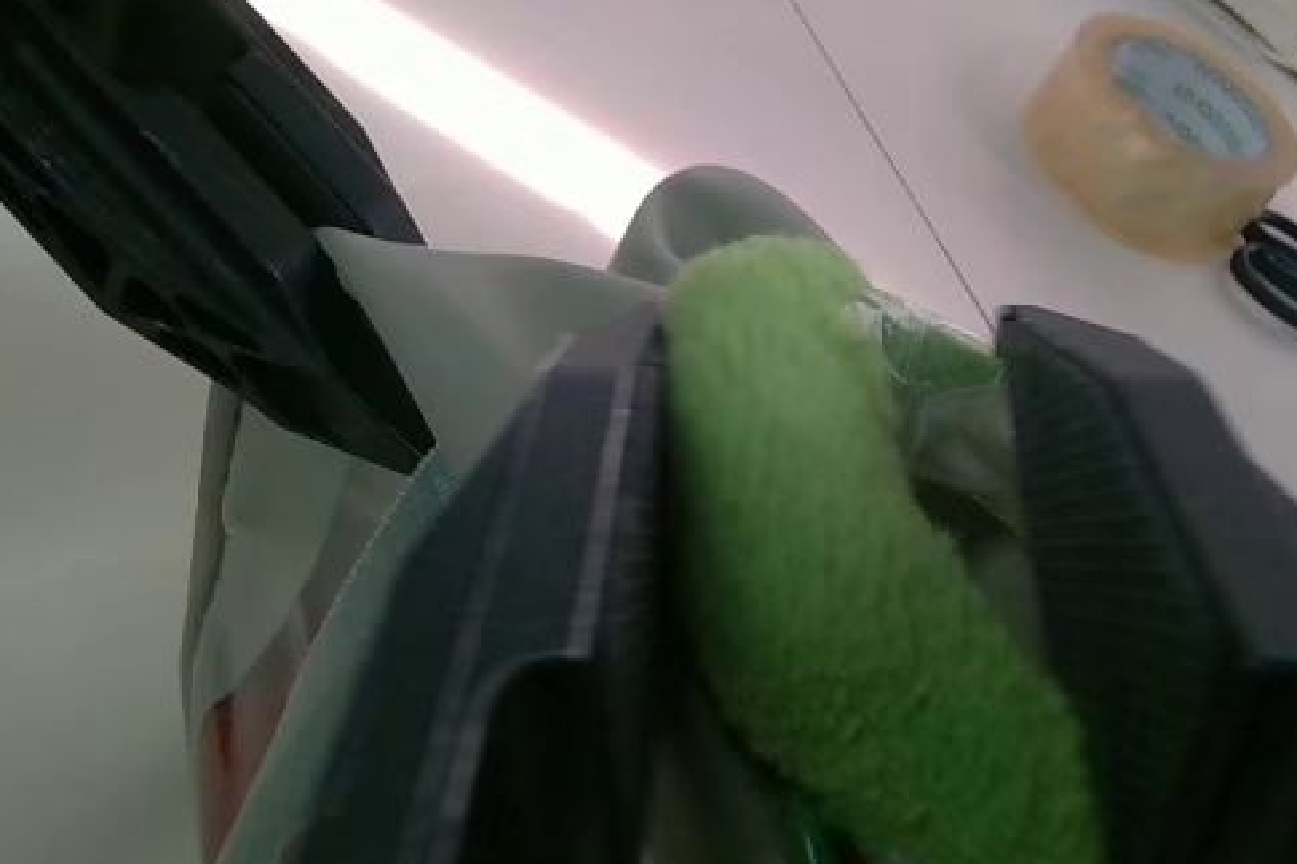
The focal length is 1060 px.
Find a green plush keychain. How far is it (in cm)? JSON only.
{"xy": [830, 520], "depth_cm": 7.6}
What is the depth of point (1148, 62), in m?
0.472
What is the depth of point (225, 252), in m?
0.119
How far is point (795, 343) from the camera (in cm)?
8.7
